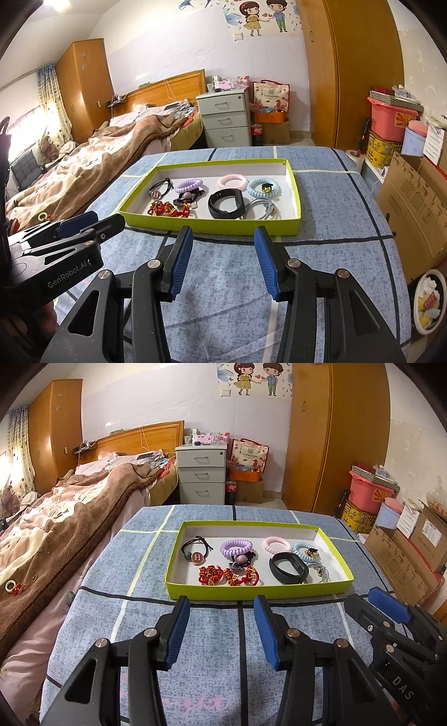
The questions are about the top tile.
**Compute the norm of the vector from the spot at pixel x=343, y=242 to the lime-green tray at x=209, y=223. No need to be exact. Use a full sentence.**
The spot at pixel x=343, y=242 and the lime-green tray at x=209, y=223 sit about 17 centimeters from each other.

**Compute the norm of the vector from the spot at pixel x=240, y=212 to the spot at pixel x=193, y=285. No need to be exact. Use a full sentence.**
The spot at pixel x=240, y=212 and the spot at pixel x=193, y=285 sit about 11 centimeters from each other.

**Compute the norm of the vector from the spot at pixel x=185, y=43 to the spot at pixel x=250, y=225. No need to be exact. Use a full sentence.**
The spot at pixel x=185, y=43 and the spot at pixel x=250, y=225 sit about 201 centimeters from each other.

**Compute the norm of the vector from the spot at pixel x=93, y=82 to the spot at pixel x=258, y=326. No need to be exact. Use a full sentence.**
The spot at pixel x=93, y=82 and the spot at pixel x=258, y=326 sit about 267 centimeters from each other.

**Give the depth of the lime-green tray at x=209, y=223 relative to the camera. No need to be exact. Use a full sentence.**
The lime-green tray at x=209, y=223 sits 21 centimeters from the camera.

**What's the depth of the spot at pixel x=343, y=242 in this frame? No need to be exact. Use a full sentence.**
The camera sees the spot at pixel x=343, y=242 at a depth of 17 centimeters.

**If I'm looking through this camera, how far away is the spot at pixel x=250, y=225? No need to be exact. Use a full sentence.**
The scene depth at the spot at pixel x=250, y=225 is 20 centimeters.

